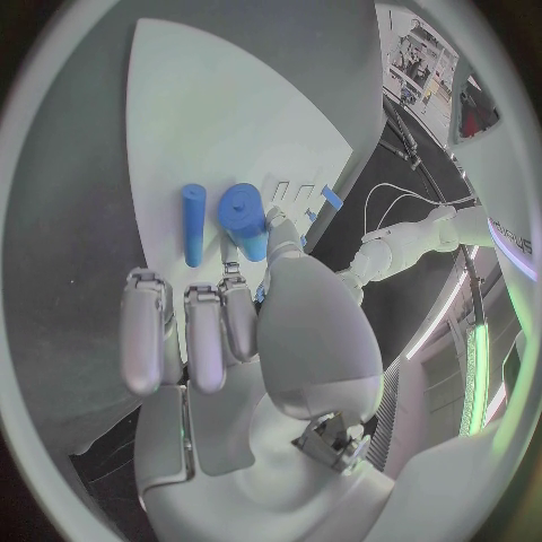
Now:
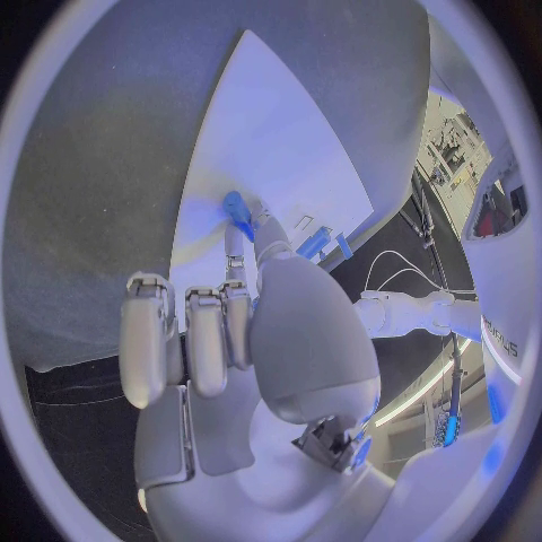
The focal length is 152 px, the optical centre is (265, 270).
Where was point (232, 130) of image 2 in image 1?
[160, 129]
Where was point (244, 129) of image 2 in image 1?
[174, 120]
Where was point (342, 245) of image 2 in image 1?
[330, 198]
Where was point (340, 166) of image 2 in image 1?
[303, 114]
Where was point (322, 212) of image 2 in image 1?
[298, 172]
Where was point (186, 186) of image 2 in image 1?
[137, 214]
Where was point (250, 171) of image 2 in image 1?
[199, 162]
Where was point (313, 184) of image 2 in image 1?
[278, 145]
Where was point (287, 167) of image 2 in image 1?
[241, 138]
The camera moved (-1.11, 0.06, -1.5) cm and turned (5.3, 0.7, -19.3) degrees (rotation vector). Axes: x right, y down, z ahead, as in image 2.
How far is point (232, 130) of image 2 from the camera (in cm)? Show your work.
Same point in image 1: (160, 129)
Lens distortion: too large to triangulate
Depth by eye ~ 6.7 cm
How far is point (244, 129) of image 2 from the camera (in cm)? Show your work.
Same point in image 1: (174, 120)
Lens distortion: too large to triangulate
Depth by eye ~ 6.9 cm
